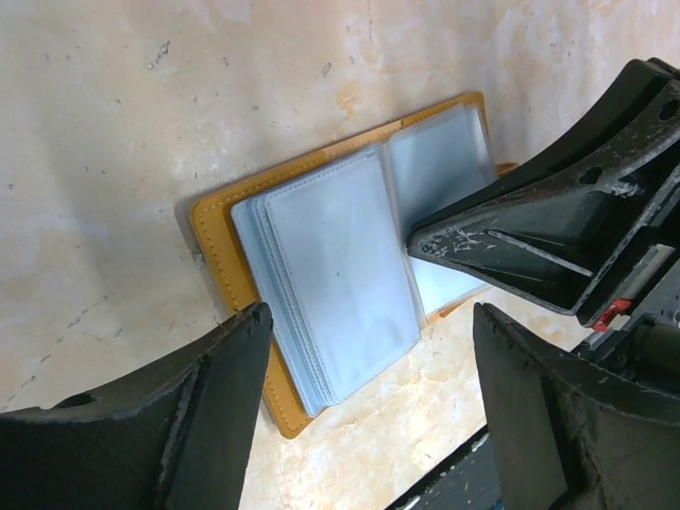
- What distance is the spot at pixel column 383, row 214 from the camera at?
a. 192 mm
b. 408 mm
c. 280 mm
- a.
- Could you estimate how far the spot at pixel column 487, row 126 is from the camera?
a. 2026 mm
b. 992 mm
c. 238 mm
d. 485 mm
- c.
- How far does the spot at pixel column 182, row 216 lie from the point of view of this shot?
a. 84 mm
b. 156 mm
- b.
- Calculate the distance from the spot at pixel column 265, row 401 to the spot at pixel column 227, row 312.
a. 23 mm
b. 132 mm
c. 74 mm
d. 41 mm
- d.
